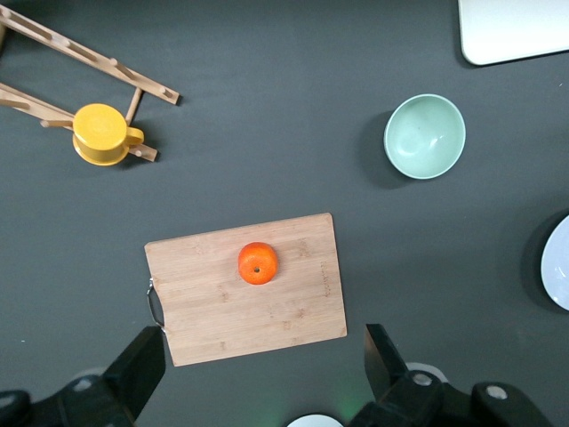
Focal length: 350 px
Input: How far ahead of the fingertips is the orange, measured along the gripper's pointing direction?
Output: The forward distance from the fingertips along the approach axis to the orange is 39.8cm.
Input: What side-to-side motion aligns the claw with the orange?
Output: The TCP must translate sideways to align with the orange, by 3.8cm left.
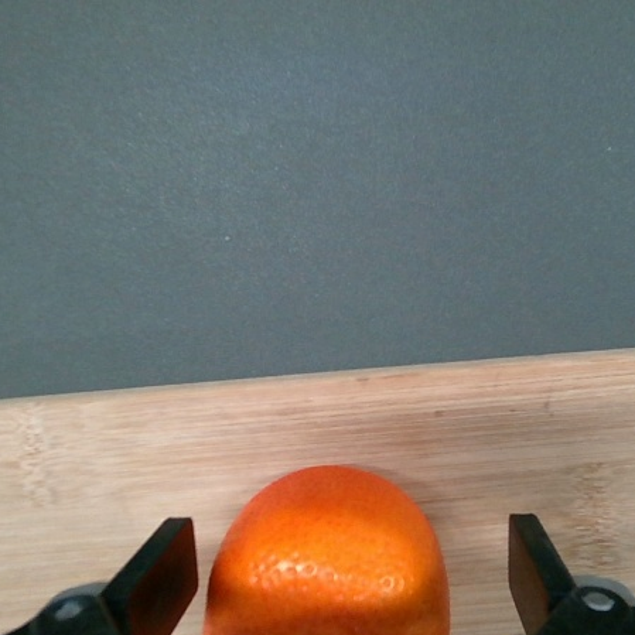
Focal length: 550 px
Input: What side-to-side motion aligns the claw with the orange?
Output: The TCP must translate sideways to align with the orange, by 0.4cm left.
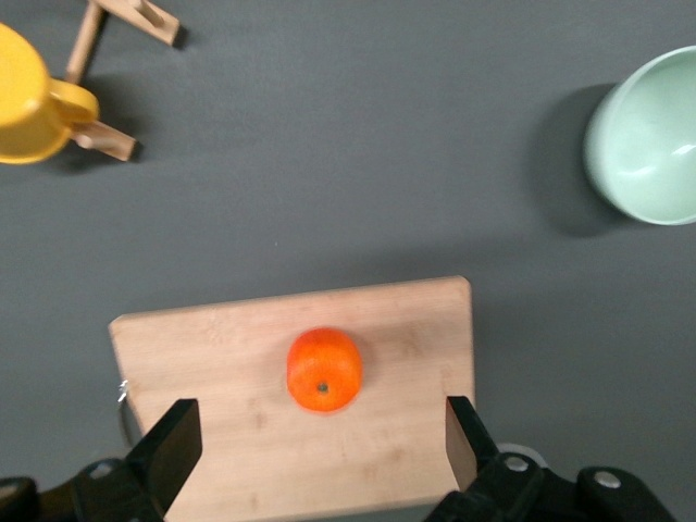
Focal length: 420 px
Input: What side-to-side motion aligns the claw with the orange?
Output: The TCP must translate sideways to align with the orange, by 1.2cm left.
